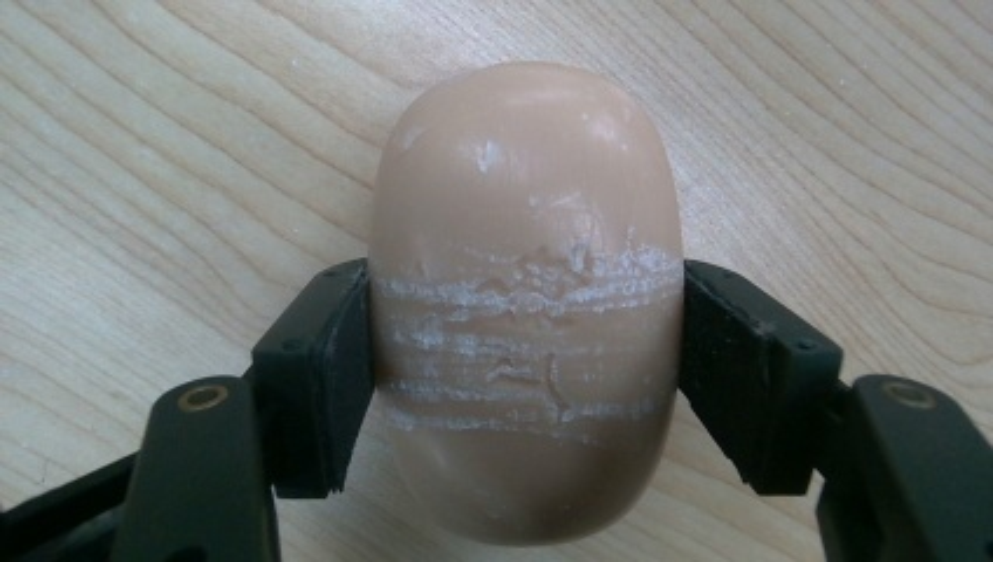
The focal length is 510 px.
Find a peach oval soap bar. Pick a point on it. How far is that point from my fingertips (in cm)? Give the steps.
Where the fingertips would meet: pixel (535, 310), depth ≈ 11.2 cm
Peach oval soap bar: pixel (525, 247), depth ≈ 7.1 cm
Ahead = object depth - fingertip depth = 7.1 - 11.2 = -4.1 cm
Right of the fingertips ≈ -0.5 cm
Down from the fingertips ≈ -1.1 cm
Straight-line distance = sqrt(ahead^2 + right^2 + down^2) = sqrt((-4.1)^2 + (-0.5)^2 + (-1.1)^2) = 4.3 cm
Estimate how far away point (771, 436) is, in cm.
7.0
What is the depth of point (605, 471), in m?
0.078
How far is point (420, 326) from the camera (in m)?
0.074
